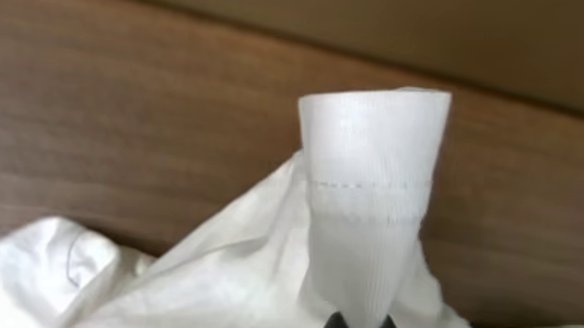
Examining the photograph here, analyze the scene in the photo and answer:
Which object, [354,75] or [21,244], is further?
[354,75]

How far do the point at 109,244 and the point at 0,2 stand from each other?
134mm

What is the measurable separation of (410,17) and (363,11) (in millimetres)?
23

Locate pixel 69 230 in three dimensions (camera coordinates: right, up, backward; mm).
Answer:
(-99, -30, -238)

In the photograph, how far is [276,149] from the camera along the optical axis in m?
0.263

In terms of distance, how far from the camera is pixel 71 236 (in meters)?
0.236

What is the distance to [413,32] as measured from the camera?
248 millimetres

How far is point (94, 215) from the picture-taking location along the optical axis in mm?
245

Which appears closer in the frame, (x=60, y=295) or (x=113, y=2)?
(x=60, y=295)

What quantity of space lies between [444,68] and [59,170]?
20.8 centimetres

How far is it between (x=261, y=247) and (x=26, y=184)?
0.111 metres

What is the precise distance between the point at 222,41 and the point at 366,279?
0.686ft

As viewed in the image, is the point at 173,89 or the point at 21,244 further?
the point at 173,89

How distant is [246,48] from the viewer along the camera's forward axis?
27.4cm

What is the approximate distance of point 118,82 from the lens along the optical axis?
261mm

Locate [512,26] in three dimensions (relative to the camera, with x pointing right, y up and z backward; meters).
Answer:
(0.108, 0.068, -0.226)

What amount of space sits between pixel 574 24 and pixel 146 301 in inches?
9.26

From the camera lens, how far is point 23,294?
232mm

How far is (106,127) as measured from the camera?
0.255 metres

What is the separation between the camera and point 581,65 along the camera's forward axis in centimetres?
24.4

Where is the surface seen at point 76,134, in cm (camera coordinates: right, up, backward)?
(-10.2, 1.4, -25.2)
